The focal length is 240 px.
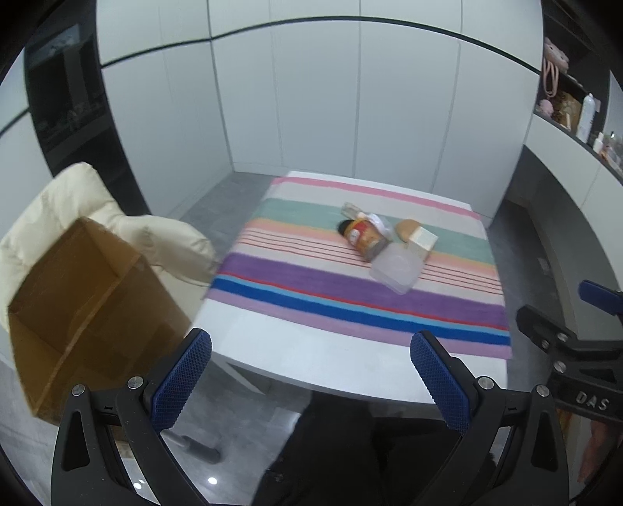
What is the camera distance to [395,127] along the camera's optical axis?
102.9 cm

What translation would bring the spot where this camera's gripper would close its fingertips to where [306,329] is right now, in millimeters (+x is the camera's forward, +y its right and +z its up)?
(226, -5, -67)

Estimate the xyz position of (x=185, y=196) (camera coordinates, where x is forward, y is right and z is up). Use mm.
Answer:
(1290, -768, 406)

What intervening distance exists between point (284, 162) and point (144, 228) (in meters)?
1.191

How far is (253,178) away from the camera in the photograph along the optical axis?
1554 mm

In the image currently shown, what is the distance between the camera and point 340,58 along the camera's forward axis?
0.846 meters

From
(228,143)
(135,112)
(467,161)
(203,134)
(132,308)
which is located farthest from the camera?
(228,143)

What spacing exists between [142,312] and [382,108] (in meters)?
1.253

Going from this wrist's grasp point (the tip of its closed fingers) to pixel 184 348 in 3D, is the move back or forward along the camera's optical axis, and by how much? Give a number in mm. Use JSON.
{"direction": "back", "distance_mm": 45}

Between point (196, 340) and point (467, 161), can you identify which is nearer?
point (196, 340)

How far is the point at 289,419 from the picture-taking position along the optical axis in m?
0.630

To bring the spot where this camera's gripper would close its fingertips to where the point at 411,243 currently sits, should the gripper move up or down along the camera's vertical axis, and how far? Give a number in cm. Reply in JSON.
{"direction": "up", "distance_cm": 7.0}

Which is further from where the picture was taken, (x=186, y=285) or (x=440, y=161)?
(x=440, y=161)

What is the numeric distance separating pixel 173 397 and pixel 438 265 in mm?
477

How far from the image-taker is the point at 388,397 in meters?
0.282

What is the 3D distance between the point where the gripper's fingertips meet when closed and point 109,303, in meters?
0.231

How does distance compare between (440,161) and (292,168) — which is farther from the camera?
(292,168)

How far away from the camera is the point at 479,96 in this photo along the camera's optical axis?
0.700 metres

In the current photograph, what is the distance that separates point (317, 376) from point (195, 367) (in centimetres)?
25.5

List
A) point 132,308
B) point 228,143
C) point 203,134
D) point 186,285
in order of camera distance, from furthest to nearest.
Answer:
1. point 228,143
2. point 203,134
3. point 186,285
4. point 132,308

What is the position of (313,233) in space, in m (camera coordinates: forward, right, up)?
(0.495, 0.007, 0.061)

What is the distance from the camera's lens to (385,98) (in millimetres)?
930

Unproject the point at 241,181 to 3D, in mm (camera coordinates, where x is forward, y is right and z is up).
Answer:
(1543, -476, 565)

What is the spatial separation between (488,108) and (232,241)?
1460 mm

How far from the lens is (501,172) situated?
91.0 cm

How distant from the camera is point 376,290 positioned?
0.398 metres

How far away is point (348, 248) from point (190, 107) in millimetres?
1295
